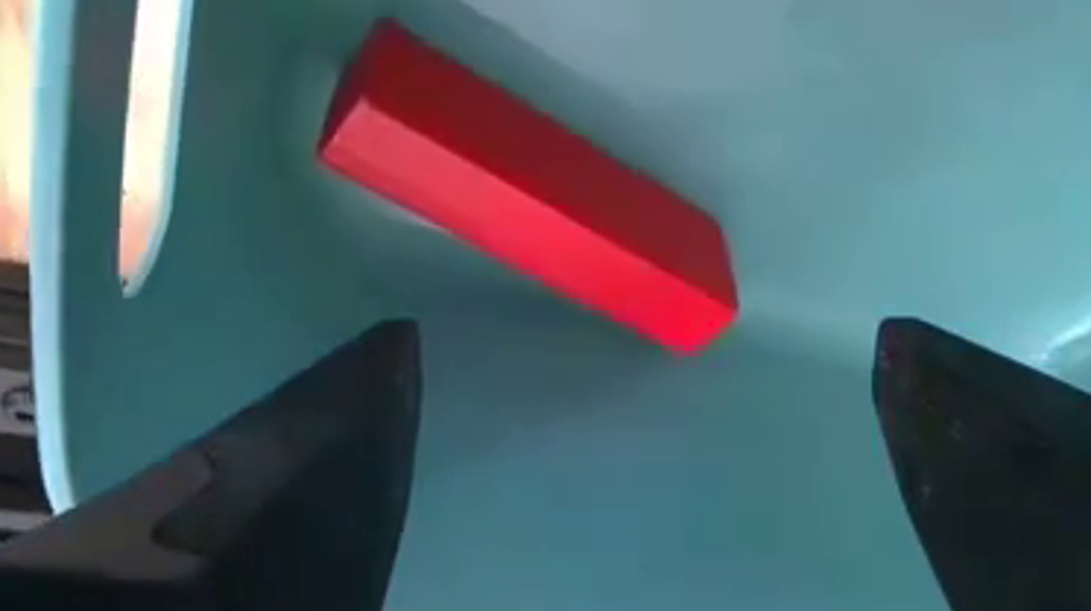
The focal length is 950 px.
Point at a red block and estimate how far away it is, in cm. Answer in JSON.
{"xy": [437, 138], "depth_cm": 14.7}
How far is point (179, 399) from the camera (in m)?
0.129
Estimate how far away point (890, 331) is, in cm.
10.0
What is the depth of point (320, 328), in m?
0.162
